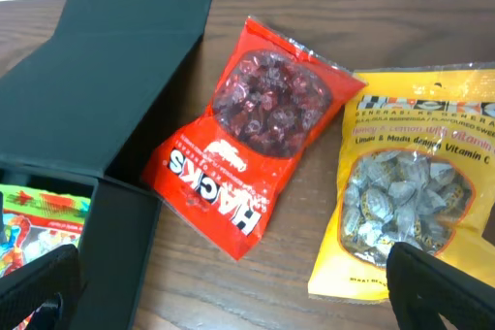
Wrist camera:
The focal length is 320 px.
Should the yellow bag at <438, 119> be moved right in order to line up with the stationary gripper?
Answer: No
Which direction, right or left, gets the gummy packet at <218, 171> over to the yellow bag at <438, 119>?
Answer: Right
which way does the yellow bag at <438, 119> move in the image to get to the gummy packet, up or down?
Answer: Down
